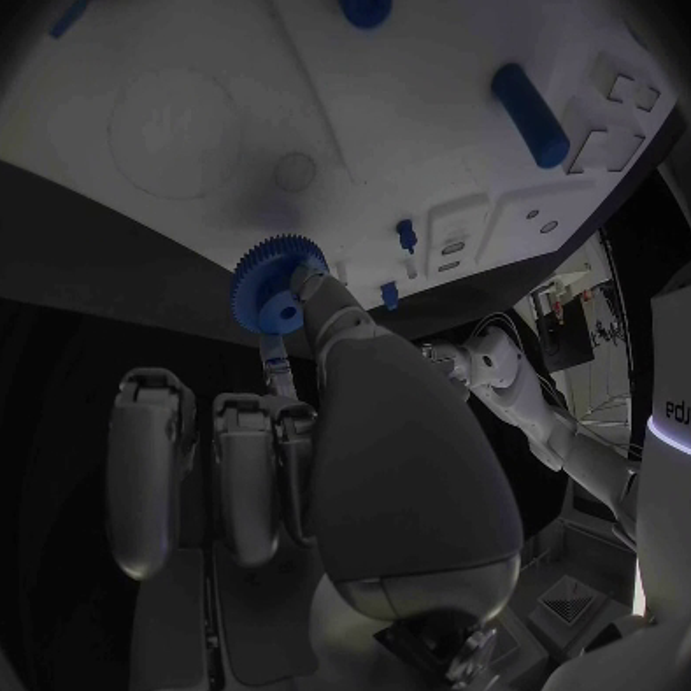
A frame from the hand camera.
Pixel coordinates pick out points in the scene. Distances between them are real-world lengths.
Question: Checking: how far is pixel <346, 202> from pixel <486, 263>? Round it. Spell it out.
Answer: twenty-two centimetres

Question: Depth-wise, which is further back, pixel <355, 204> or pixel <197, 323>?
Answer: pixel <197, 323>

Question: Along the viewing direction, how far away is pixel <486, 263>? Round it. Spell it out.
Answer: twenty-seven centimetres

Question: Report the depth value at pixel <520, 183>. Round it. Spell it out.
Answer: fourteen centimetres

